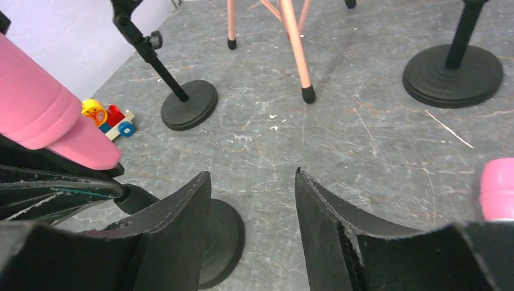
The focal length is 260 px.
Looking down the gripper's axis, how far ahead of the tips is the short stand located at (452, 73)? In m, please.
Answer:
Roughly 0.203 m.
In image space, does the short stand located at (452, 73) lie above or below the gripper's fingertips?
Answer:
Above.
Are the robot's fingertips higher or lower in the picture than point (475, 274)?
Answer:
Higher.
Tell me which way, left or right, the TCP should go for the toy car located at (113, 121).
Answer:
Left.
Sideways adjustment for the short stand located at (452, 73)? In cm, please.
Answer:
Right 25.5 cm.
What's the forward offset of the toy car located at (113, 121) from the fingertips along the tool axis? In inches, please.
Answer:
Roughly 10.3 in.
